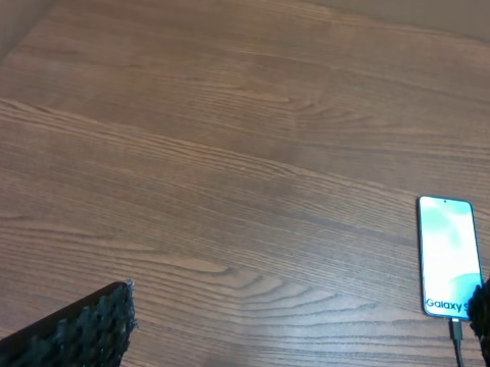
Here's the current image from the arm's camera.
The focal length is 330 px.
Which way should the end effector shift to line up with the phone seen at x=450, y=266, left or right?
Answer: right
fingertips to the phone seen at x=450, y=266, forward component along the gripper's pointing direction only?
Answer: approx. 10.2in
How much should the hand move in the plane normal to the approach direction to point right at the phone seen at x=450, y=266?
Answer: 7.8in to the right and 8.1in down
